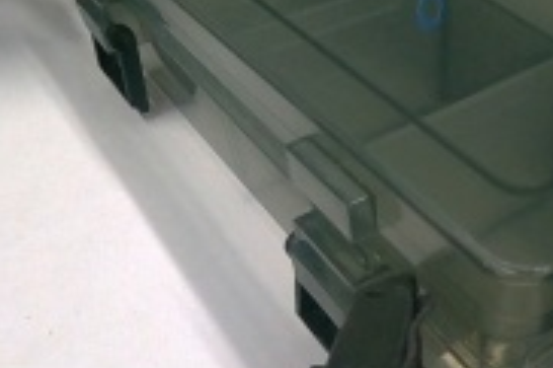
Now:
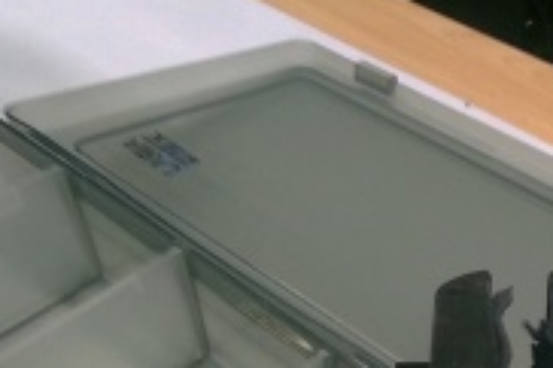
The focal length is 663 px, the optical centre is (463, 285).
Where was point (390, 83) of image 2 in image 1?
out of view
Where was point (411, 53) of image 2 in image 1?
out of view
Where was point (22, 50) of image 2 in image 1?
out of view
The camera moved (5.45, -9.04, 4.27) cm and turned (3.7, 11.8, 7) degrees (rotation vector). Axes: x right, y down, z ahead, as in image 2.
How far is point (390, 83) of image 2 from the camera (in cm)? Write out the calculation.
Same point in image 1: out of view, so can't triangulate
Depth ≈ 28.5 cm
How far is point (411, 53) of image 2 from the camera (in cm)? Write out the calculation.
Same point in image 1: out of view, so can't triangulate
Depth ≈ 36.9 cm
